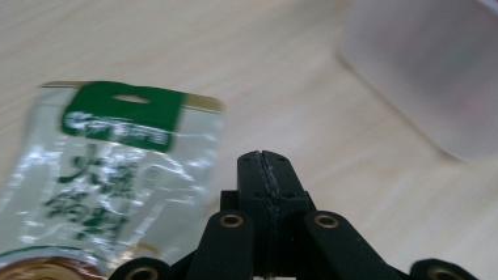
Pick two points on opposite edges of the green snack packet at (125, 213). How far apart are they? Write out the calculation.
Actual span: about 11.1 cm
Edge pixels: (3, 188), (193, 227)
Span in pixels = sqrt((193 - 3)^2 + (227 - 188)^2) = 194 px
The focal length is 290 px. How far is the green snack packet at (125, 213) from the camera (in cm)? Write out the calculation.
Depth = focal length * actual span / span in pixels = 290 * 11.1 / 194 = 16.6 cm
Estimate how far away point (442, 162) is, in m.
0.189
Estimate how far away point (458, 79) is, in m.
0.183
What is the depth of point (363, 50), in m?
0.224
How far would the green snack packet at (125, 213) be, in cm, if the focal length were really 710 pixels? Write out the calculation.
Depth = focal length * actual span / span in pixels = 710 * 11.1 / 194 = 40.6 cm
